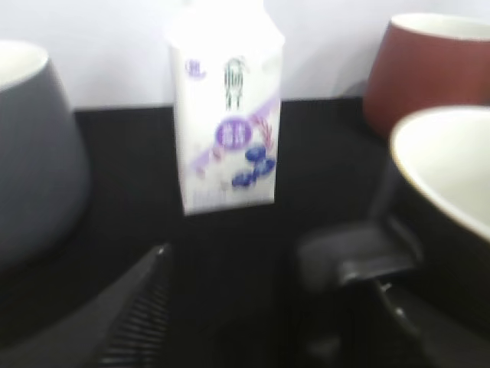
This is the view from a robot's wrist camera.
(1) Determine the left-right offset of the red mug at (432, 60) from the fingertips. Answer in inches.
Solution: It comes to 4.6 in right.
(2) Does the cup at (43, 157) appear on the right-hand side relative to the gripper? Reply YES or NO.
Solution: NO
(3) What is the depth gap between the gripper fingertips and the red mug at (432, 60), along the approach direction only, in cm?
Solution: The red mug at (432, 60): 15.7 cm.
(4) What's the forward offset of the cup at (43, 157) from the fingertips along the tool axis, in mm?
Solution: About 53 mm.
